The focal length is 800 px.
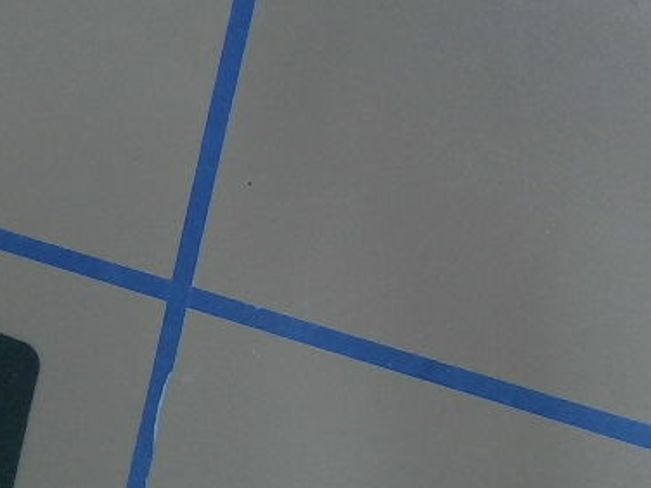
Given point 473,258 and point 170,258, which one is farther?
point 170,258

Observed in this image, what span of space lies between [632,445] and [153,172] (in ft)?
0.790

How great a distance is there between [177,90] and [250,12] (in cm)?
4.7

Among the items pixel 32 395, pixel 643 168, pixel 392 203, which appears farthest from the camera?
pixel 32 395

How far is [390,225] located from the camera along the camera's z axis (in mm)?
342

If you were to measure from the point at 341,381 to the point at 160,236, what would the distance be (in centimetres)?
10.6

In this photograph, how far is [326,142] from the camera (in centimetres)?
34.7

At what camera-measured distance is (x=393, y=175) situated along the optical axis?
0.340m

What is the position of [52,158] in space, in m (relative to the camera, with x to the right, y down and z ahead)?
(-0.125, -0.039, 0.383)

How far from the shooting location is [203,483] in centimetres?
37.3

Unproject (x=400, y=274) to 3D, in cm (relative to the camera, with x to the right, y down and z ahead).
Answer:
(3.2, 1.3, 34.2)

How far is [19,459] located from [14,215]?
0.391 feet

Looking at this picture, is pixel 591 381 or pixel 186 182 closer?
pixel 591 381

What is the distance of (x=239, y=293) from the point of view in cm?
36.2

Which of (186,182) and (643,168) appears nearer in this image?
(643,168)

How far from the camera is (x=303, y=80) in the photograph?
0.348m

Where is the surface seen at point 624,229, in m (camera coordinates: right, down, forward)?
(0.121, -0.006, 0.316)

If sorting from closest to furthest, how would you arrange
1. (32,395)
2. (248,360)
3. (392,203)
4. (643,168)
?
(643,168), (392,203), (248,360), (32,395)

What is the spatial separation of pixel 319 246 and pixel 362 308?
33 mm

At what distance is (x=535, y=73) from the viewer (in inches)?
12.69

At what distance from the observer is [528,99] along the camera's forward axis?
32.4 cm

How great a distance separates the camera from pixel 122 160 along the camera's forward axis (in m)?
0.374

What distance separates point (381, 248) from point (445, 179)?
0.040m
